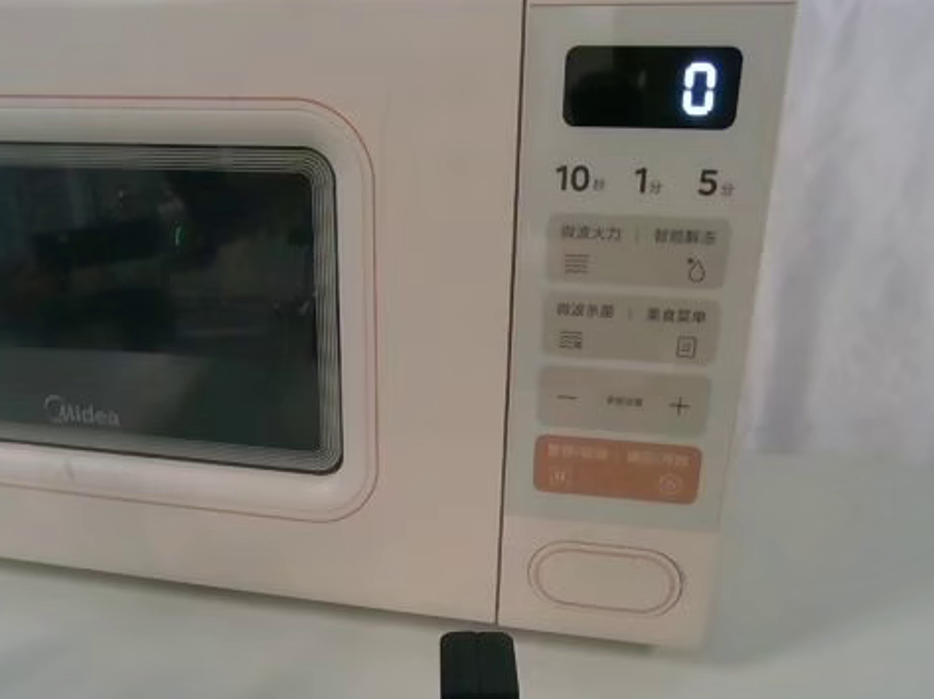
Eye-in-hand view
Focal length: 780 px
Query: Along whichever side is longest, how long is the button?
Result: That's around 58 mm.
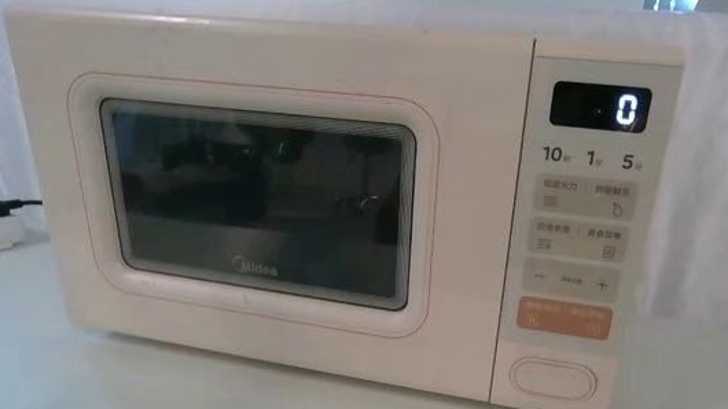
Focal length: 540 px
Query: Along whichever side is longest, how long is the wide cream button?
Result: That's around 57 mm.
